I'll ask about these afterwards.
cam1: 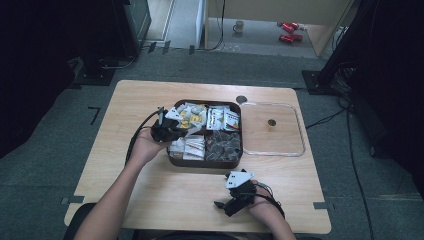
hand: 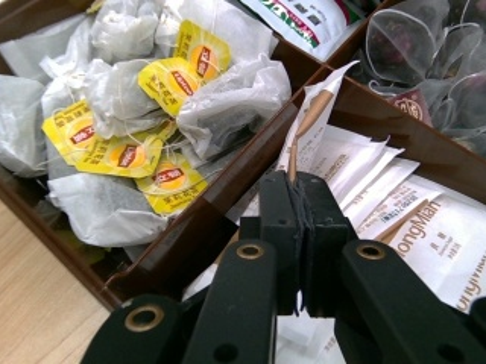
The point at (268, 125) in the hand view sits 0.137 meters from the camera.
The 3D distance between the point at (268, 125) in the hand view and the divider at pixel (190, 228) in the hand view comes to 0.053 meters.
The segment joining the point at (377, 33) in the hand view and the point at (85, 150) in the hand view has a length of 0.144 meters.
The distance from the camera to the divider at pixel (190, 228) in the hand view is 0.131 meters.
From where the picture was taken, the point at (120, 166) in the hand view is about 0.143 meters away.
